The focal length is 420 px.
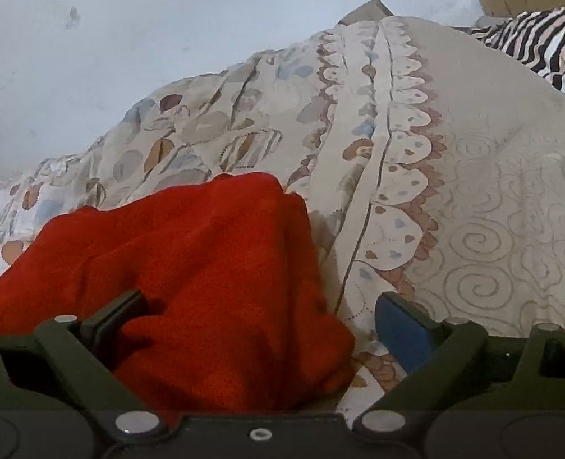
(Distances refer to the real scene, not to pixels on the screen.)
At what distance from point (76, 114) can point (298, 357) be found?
175.5 centimetres

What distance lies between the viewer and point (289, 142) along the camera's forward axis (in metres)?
0.441

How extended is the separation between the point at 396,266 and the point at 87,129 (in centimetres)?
171.2

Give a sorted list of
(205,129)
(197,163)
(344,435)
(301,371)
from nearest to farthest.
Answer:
1. (344,435)
2. (301,371)
3. (197,163)
4. (205,129)

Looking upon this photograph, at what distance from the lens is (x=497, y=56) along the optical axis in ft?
1.310

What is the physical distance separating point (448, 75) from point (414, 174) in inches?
7.63

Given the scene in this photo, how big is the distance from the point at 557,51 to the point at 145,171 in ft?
1.851

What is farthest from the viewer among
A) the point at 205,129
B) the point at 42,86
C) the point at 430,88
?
the point at 42,86

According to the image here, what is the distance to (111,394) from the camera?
65mm

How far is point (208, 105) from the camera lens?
2.024 feet

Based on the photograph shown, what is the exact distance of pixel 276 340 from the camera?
12.2 cm

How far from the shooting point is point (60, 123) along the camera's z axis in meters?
1.586

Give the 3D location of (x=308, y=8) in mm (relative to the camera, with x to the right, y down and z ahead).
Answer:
(98, -754, 1294)

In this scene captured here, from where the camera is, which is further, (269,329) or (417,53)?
(417,53)

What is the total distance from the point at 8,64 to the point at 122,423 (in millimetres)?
2009

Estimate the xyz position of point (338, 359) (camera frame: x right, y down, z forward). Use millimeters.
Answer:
(18, 41, 126)

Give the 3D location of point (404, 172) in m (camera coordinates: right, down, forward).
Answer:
(0.076, -0.035, 0.251)

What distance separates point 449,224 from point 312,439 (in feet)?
0.485

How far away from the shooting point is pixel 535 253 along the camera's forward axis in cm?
13.2

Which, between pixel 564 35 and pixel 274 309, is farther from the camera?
pixel 564 35

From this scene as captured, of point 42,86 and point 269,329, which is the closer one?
point 269,329

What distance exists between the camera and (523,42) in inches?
17.88

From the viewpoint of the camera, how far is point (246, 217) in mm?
169
